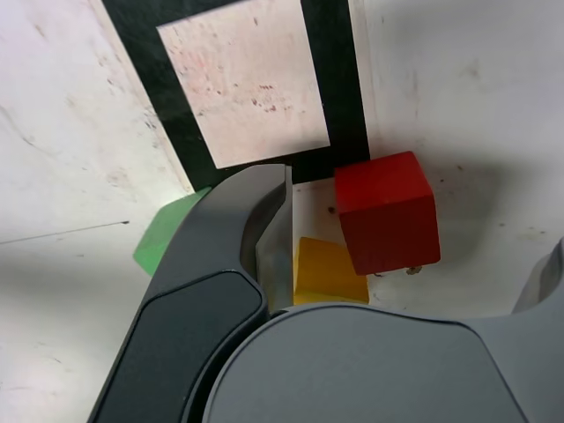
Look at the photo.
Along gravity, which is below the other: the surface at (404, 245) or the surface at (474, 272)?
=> surface at (474, 272)
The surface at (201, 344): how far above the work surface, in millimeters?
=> 119
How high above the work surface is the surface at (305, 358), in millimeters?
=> 123
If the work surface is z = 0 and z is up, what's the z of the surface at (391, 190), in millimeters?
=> 34
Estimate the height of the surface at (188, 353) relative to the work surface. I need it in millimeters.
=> 121
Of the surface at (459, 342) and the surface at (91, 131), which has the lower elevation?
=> surface at (91, 131)
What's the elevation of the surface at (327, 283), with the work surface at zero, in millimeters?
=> 30
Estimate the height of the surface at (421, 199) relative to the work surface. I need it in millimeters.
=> 42
